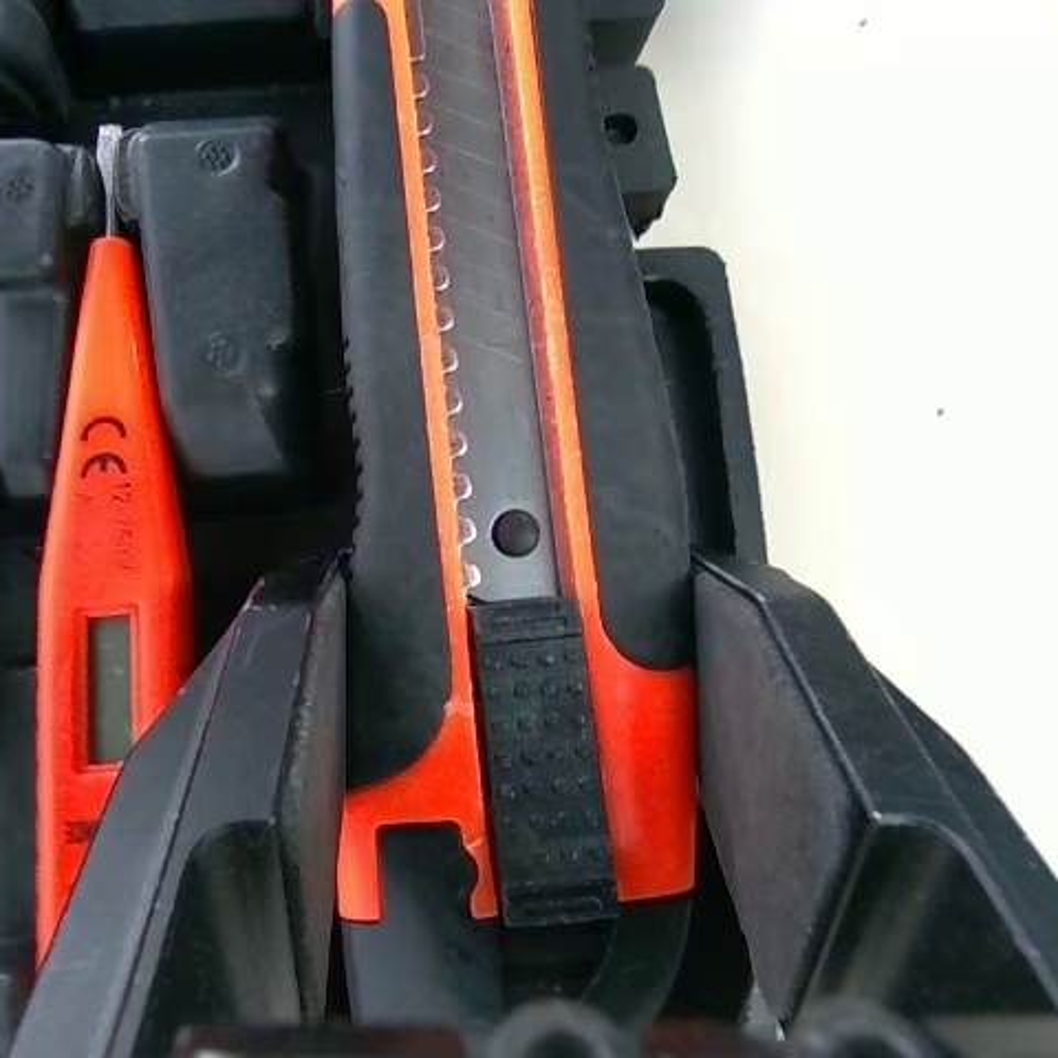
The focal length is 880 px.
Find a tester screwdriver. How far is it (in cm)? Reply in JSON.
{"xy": [113, 552], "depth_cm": 10.2}
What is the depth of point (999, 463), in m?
0.134
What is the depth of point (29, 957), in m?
0.095
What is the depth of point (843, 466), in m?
0.133
